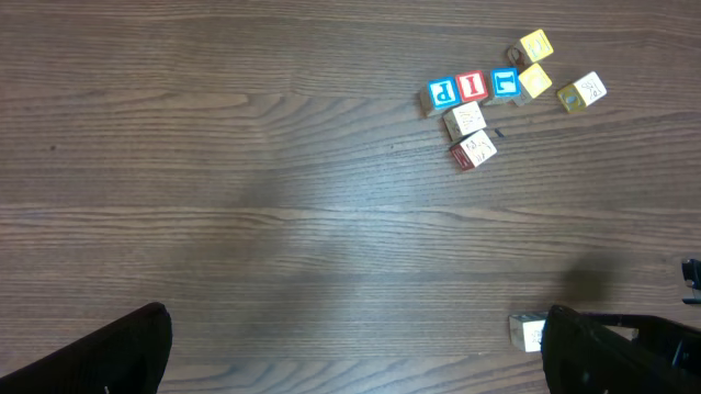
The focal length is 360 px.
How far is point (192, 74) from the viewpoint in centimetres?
38.1

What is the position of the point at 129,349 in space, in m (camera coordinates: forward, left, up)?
(0.074, 0.046, -0.032)

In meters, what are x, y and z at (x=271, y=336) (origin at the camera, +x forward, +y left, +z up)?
(0.371, 0.083, -0.146)

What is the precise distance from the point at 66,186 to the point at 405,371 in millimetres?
403

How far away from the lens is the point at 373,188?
392 millimetres

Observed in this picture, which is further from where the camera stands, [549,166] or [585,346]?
[549,166]

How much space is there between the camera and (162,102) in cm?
37.6

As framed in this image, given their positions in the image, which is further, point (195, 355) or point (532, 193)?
point (532, 193)

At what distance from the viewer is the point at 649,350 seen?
0.958ft

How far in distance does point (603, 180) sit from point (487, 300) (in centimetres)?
20.2

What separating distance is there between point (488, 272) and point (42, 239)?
469 millimetres

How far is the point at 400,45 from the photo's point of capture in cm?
40.7

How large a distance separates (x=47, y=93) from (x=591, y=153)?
0.606 metres

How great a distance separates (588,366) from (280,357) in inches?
13.76

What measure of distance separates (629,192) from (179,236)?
517 millimetres

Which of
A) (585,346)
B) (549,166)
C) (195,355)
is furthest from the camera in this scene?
(549,166)

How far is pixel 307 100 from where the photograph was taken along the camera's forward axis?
0.392m

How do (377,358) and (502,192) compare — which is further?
(502,192)

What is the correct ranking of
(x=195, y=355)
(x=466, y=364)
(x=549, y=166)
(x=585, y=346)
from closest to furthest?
(x=585, y=346), (x=195, y=355), (x=466, y=364), (x=549, y=166)

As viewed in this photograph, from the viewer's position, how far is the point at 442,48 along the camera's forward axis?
412 millimetres

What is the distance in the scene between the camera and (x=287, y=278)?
0.377 meters

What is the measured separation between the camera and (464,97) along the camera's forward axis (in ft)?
1.240

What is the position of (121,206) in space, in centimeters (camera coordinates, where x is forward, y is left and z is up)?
(36.4, 23.6, -1.0)
